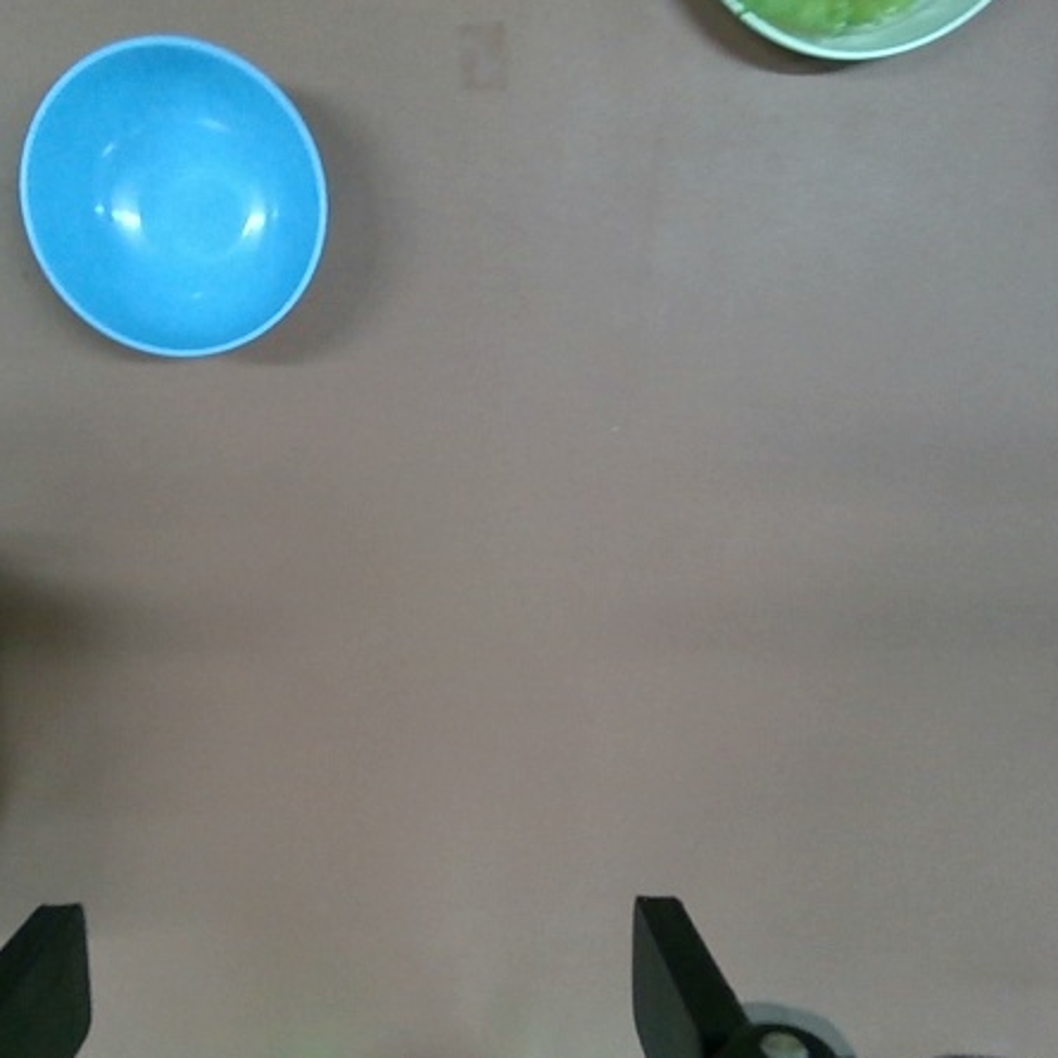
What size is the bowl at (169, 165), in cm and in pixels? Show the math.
Actual span ≈ 13.5 cm
Edges: (67, 302), (278, 90)
Span in the image = √((278 - 67)² + (302 - 90)²) = 299 px
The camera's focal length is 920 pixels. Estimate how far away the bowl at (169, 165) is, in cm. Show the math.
Distance from the camera = focal length × actual span / span in the image = 920 × 13.5 / 299 = 41.5 cm
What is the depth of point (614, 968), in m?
0.62
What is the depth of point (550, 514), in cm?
52.5
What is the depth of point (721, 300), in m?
0.50
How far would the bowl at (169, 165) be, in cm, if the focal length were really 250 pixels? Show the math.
Distance from the camera = focal length × actual span / span in the image = 250 × 13.5 / 299 = 11.3 cm
